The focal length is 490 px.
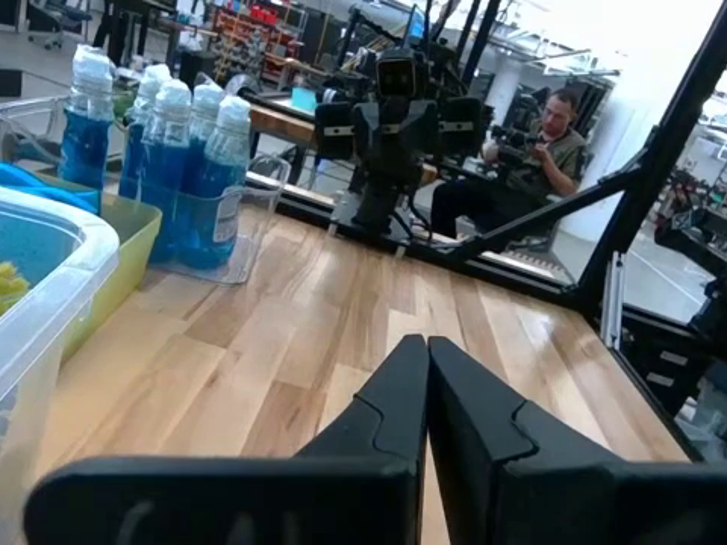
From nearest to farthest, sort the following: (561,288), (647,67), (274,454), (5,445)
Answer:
(5,445)
(274,454)
(561,288)
(647,67)

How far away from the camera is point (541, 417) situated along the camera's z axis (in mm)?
68

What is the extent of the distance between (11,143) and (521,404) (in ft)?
1.762

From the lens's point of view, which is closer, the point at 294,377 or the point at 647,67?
the point at 294,377

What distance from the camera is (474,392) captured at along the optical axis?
0.077m

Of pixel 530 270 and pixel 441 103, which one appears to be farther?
pixel 530 270

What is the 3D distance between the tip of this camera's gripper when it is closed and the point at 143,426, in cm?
23.1

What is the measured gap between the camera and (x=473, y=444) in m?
0.069

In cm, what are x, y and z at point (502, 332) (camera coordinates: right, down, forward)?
(15.1, 6.5, 52.6)

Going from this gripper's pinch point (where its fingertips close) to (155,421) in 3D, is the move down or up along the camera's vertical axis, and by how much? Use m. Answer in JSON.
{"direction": "down", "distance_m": 0.066}

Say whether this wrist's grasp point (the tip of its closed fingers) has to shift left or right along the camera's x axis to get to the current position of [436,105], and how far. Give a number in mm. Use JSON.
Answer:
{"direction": "right", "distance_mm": 66}

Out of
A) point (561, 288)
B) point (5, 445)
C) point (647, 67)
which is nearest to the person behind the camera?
point (5, 445)

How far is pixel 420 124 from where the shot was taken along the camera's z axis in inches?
21.18

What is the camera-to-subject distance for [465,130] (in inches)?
21.57

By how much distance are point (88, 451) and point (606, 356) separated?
515 mm

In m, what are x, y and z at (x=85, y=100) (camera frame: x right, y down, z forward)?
(-0.248, -0.153, 0.448)

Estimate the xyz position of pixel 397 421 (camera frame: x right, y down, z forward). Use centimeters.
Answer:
(0.5, 2.1, 6.7)

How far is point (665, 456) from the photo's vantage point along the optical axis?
1.332 feet

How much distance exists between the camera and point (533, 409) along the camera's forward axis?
7.1 centimetres

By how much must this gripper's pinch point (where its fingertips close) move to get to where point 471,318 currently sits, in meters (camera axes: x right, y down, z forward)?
(0.104, 0.031, 0.428)

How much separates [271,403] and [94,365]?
0.112m

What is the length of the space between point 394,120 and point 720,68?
17.00 inches

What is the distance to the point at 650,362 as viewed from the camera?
0.775 metres

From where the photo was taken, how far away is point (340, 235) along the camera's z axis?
649mm

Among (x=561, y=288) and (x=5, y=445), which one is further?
(x=561, y=288)

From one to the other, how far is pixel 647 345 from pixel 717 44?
0.442 metres

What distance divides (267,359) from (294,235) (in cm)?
26.0
